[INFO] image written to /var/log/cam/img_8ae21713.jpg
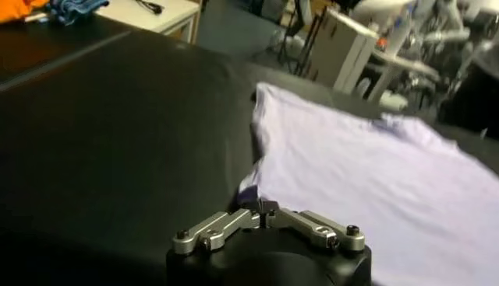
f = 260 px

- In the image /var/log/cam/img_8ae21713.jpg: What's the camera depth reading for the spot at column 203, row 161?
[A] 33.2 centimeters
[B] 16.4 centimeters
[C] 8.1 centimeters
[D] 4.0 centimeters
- A
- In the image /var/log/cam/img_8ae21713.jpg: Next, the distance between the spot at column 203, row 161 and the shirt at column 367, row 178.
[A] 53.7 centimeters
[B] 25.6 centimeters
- B
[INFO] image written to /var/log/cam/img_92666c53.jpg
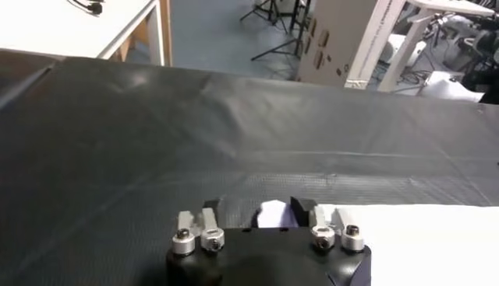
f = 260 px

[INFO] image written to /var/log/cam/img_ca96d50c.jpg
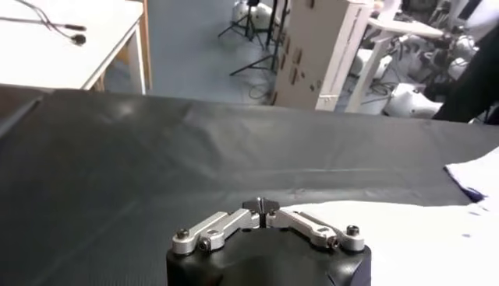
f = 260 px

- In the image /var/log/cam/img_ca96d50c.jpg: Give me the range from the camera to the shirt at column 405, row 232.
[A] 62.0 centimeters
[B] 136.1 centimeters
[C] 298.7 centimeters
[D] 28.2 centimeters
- D
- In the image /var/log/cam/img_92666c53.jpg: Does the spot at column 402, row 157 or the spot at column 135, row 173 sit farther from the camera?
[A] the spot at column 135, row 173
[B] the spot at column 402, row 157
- B
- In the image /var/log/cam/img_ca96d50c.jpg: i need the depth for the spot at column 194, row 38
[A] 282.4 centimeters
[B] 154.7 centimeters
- A
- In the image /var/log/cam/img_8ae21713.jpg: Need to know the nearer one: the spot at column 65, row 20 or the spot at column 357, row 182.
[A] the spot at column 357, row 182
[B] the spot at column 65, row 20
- A
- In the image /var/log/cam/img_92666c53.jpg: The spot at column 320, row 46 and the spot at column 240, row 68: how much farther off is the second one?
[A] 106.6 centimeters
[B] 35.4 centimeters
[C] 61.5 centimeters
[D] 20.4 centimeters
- C
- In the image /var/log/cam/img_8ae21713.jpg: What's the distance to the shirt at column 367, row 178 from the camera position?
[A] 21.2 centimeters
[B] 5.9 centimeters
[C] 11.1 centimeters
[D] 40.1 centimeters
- D
